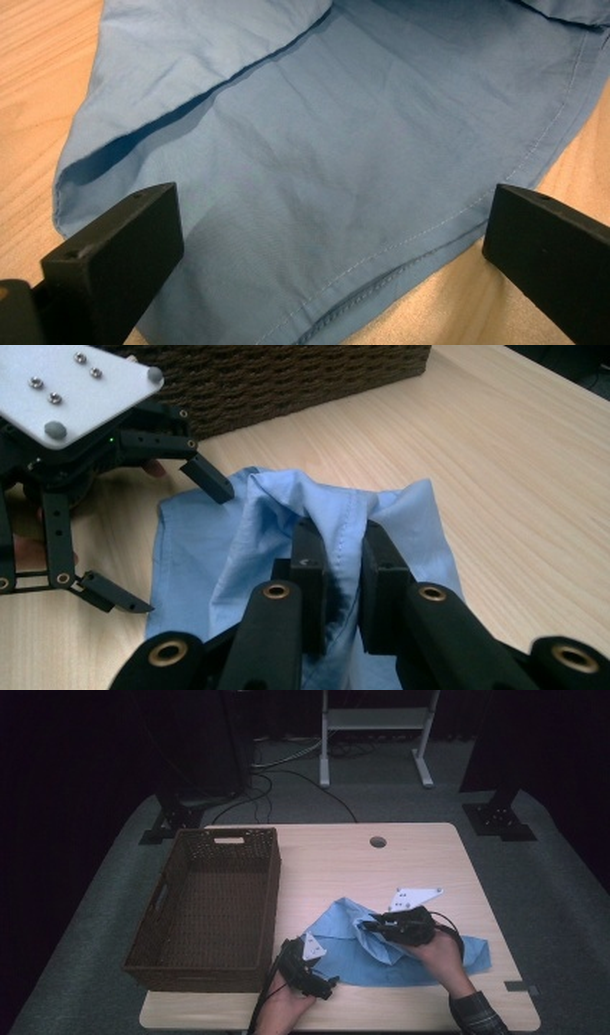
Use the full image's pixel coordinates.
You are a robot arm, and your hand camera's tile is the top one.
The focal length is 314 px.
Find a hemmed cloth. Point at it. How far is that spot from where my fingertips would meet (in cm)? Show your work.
Where the fingertips would meet: at (331, 193), depth ≈ 11.4 cm
Hemmed cloth: at (324, 144), depth ≈ 11.1 cm
Ahead = object depth - fingertip depth = 11.1 - 11.4 = -0.3 cm
Right of the fingertips ≈ -0.3 cm
Down from the fingertips ≈ -1.7 cm
Total distance = sqrt(ahead^2 + right^2 + down^2) = sqrt((-0.3)^2 + (-0.3)^2 + (-1.7)^2) = 1.8 cm
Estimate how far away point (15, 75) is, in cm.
12.9
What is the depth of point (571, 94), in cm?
12.3
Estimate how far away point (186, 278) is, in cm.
9.1
